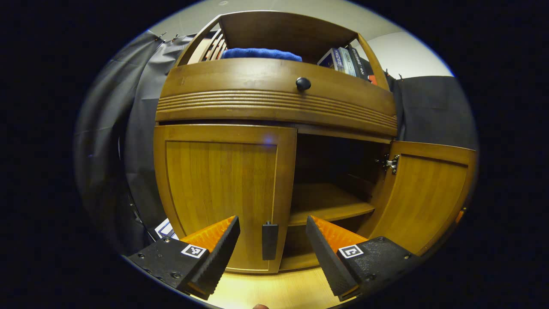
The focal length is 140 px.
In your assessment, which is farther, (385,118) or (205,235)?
(385,118)

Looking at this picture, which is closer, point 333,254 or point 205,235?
point 333,254

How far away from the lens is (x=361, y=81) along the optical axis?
0.20m

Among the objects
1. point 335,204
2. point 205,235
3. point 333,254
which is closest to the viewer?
point 333,254

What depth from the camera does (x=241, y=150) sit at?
20.8 cm

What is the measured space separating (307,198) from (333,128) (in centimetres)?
23.6

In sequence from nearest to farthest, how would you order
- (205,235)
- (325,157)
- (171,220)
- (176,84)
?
1. (205,235)
2. (176,84)
3. (171,220)
4. (325,157)

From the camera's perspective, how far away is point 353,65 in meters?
0.30

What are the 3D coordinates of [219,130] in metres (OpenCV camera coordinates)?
(-0.081, -0.045, 0.191)

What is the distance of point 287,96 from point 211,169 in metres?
0.18

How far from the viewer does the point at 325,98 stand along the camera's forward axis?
20.1cm

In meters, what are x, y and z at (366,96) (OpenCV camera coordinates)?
(0.188, -0.138, 0.206)

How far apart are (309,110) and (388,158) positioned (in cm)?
23.0

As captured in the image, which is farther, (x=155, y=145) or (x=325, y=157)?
(x=325, y=157)

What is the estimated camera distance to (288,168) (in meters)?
0.22

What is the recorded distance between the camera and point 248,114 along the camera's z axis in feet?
0.64

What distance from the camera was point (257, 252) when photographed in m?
0.26

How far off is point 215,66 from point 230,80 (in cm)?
5.4

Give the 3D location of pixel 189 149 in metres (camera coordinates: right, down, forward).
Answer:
(-0.137, -0.014, 0.194)

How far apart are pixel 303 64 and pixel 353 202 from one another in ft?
1.27

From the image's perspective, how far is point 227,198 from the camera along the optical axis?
222 mm

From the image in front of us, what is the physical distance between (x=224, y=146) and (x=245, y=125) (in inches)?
1.97

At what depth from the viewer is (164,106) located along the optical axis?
17.2 cm
